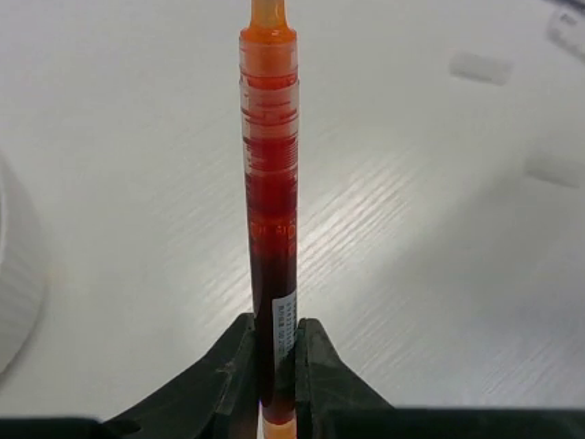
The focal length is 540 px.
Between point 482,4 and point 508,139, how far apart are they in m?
0.102

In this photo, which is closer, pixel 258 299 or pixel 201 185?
pixel 258 299

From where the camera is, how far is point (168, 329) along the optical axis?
0.913 feet

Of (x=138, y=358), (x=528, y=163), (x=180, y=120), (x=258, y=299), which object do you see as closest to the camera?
(x=258, y=299)

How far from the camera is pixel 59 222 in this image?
0.284 metres

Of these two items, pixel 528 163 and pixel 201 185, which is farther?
pixel 528 163

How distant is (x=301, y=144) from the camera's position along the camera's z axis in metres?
0.326

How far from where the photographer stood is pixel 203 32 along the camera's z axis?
0.336 metres

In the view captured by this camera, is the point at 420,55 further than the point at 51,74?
Yes

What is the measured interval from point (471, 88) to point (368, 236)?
0.430 feet

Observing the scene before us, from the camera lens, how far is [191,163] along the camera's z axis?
309mm

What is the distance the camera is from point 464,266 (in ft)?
1.060

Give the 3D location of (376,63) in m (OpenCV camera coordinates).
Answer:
(0.054, -0.099, 0.354)

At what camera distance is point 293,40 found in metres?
0.087

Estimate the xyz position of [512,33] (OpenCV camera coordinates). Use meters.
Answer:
(0.154, -0.130, 0.385)

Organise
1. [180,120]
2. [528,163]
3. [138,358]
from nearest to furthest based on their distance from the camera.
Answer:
[138,358] < [180,120] < [528,163]

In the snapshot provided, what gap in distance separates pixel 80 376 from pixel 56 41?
7.43 inches

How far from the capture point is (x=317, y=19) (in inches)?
13.98

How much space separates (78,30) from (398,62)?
19.6 cm

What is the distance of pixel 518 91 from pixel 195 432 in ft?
1.194

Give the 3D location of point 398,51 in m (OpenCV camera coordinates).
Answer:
(0.070, -0.109, 0.360)

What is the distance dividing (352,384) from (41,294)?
0.665ft

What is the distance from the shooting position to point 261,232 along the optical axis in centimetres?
10.3
